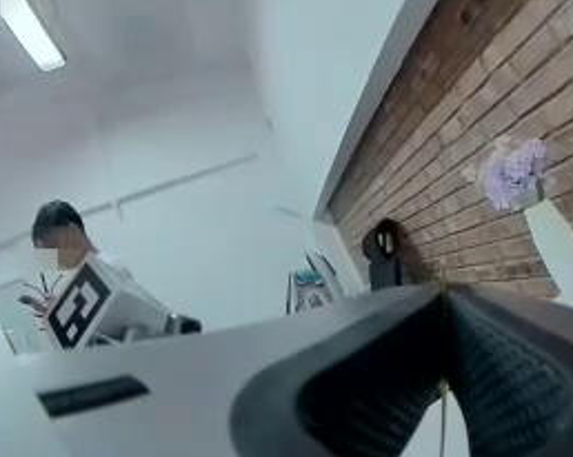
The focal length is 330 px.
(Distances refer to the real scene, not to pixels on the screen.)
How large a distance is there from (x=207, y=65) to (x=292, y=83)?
1.891m

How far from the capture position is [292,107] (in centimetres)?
193.4

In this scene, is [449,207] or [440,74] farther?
[449,207]

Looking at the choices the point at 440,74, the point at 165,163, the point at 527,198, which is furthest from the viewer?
the point at 165,163

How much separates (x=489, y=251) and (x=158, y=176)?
9.296 ft

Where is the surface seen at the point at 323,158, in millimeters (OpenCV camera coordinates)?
(169, -339, 1677)

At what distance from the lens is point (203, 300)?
2.900m

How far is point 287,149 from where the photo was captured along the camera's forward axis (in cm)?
263.0

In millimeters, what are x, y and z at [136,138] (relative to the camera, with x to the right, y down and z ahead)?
(-1385, -725, 3161)

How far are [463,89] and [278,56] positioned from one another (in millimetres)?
1418

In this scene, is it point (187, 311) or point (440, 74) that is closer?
point (440, 74)

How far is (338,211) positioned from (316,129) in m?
1.020

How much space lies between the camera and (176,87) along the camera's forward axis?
10.634ft

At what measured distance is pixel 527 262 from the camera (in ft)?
2.346

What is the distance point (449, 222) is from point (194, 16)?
2.657 m

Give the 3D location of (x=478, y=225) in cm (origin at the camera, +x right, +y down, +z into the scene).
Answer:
(52.8, 1.5, 86.1)

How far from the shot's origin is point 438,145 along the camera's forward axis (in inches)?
34.81

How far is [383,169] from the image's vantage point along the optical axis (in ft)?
4.564

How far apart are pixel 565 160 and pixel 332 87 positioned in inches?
34.13

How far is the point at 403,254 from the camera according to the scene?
158.1cm

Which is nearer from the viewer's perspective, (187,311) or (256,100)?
(187,311)

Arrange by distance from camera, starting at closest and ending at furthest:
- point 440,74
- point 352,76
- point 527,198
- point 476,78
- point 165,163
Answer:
point 527,198 < point 476,78 < point 440,74 < point 352,76 < point 165,163

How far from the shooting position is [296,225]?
9.747ft
